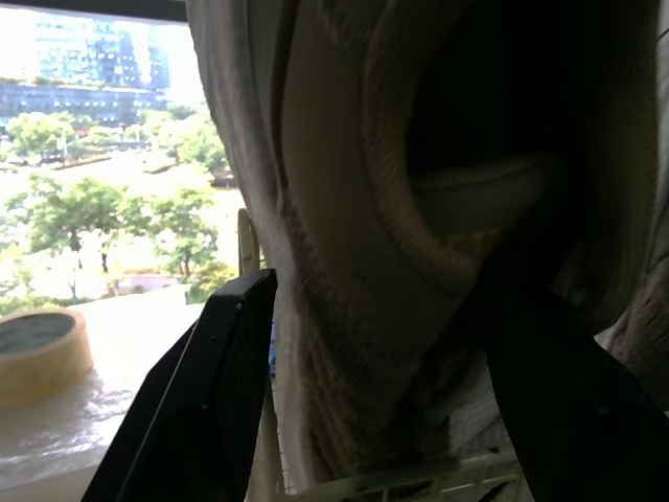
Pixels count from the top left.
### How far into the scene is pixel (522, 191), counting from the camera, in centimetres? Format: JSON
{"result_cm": 7.3}

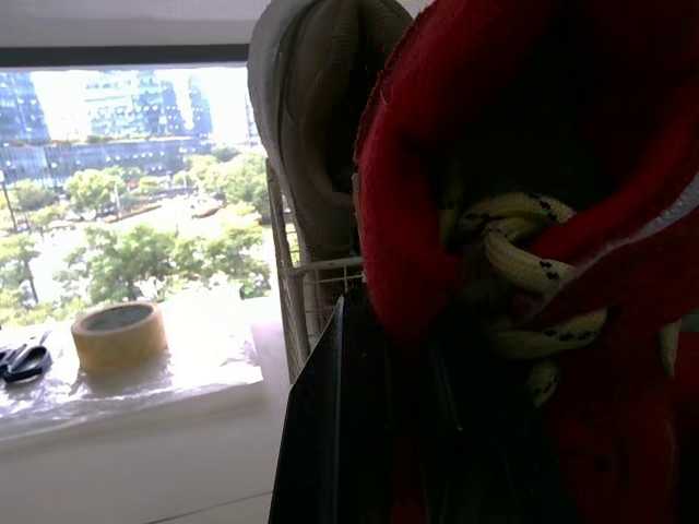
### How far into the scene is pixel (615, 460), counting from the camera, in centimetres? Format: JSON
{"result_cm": 8.4}

